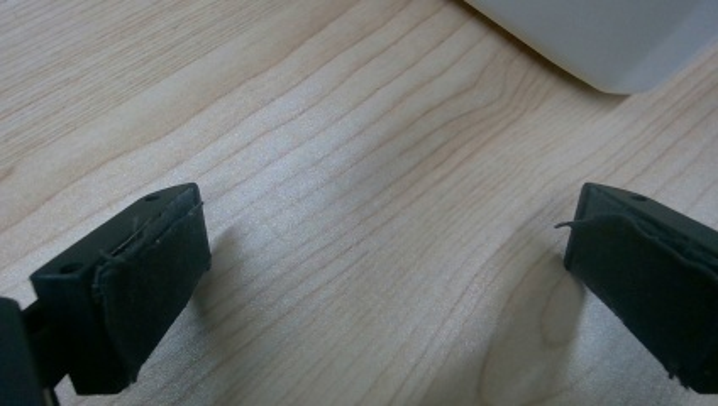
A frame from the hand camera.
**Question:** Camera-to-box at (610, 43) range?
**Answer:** The depth is 0.104 m.

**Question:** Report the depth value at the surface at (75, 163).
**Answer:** It's roughly 0.106 m from the lens.

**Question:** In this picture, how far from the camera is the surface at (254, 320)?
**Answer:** I'd say 0.090 m.

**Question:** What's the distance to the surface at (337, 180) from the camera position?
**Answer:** Roughly 0.106 m from the viewpoint.

